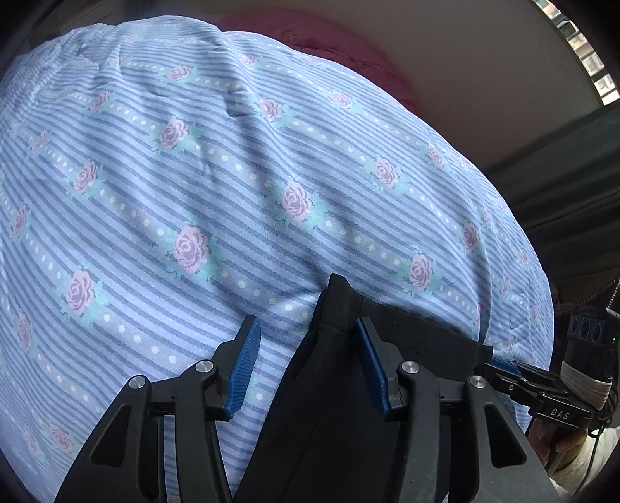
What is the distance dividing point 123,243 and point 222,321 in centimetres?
6.2

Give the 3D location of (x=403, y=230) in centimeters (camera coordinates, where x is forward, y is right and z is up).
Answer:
(13.1, 5.7, 1.9)

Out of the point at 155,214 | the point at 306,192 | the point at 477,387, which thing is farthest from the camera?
the point at 306,192

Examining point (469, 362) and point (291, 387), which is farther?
point (469, 362)

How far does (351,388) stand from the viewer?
0.11 metres

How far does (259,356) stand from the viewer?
103 mm

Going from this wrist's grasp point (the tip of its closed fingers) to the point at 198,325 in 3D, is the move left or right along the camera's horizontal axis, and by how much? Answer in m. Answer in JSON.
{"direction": "left", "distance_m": 0.047}

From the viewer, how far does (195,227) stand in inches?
3.92

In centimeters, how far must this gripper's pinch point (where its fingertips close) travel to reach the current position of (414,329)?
6.7

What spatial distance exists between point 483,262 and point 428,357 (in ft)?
0.29

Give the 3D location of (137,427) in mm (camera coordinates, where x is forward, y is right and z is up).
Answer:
(44, -50, -49)

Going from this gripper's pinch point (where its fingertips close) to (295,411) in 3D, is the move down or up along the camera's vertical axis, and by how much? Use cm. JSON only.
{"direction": "down", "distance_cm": 3.6}

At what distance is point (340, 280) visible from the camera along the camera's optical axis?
11.8cm

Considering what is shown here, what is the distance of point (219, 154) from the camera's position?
0.357ft

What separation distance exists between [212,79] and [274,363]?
0.18m

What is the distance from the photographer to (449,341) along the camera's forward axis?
0.14 meters

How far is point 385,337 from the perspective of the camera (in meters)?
0.13

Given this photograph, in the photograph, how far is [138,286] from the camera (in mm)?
87

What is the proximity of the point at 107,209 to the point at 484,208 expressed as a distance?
10.68 inches

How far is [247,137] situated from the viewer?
0.376 feet

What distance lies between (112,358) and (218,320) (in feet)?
0.19

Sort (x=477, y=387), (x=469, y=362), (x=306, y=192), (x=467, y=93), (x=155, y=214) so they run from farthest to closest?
(x=467, y=93) → (x=469, y=362) → (x=306, y=192) → (x=155, y=214) → (x=477, y=387)

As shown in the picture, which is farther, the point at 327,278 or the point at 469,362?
the point at 469,362

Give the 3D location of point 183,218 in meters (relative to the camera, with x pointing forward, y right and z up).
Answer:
(0.099, -0.057, 0.021)

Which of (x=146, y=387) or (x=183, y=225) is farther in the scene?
(x=183, y=225)

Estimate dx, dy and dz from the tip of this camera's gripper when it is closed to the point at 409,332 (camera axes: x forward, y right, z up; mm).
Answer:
(1, 63, -8)

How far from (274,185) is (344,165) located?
0.144ft
